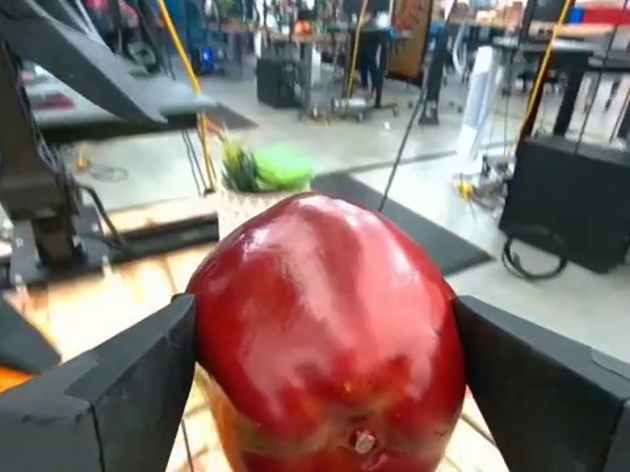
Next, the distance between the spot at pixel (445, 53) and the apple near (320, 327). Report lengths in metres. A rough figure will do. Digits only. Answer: 5.1
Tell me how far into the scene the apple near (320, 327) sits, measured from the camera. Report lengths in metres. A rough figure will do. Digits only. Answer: 0.1
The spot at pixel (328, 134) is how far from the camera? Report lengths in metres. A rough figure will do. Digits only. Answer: 4.3
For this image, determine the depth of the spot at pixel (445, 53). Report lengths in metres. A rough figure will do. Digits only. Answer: 4.6
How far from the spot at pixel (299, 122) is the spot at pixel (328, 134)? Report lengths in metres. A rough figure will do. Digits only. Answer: 0.5
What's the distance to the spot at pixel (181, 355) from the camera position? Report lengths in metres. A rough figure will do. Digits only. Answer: 0.1
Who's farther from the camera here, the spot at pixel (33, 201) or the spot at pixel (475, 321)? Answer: spot at pixel (33, 201)
